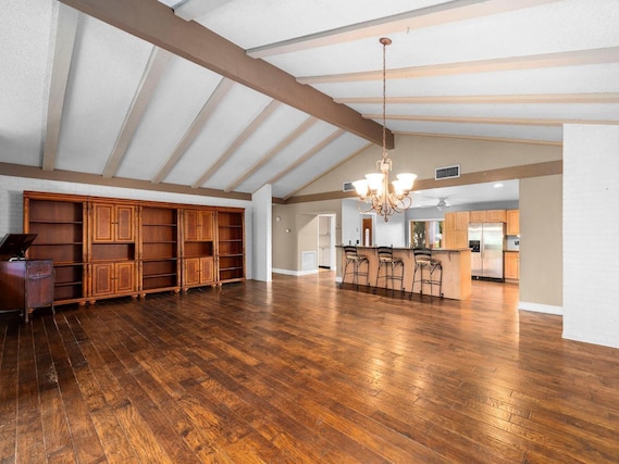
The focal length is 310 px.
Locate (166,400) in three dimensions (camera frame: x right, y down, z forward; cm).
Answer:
(-114, 135, 256)

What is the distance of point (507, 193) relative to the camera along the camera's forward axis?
7.43 meters

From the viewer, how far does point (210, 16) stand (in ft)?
10.1

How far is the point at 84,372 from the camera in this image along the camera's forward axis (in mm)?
3108

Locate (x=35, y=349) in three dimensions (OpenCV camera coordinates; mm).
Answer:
(-3151, 1354, 3749)

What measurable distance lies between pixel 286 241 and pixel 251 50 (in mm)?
6932

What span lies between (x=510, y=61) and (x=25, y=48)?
15.4 ft

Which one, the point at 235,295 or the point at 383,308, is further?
the point at 235,295

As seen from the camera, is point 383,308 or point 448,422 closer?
point 448,422

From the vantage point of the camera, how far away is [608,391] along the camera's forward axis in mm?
2564

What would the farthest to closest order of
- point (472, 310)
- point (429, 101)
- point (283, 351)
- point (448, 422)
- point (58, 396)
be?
1. point (472, 310)
2. point (429, 101)
3. point (283, 351)
4. point (58, 396)
5. point (448, 422)

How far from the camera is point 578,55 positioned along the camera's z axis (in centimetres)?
239

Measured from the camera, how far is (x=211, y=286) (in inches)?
312

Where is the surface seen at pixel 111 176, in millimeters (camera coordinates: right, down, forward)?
(-4055, -1140, 6619)

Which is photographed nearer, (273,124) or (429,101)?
(429,101)

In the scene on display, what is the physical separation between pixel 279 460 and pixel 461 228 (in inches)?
338

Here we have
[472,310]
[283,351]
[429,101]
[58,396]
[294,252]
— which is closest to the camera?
[58,396]

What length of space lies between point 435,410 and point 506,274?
7.29 metres

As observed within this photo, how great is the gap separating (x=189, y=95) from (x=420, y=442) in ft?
15.8

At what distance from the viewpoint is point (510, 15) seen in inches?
87.1

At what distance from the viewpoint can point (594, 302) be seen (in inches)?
146

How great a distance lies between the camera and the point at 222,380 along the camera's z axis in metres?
2.89

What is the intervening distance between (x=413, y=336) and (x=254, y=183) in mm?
6031
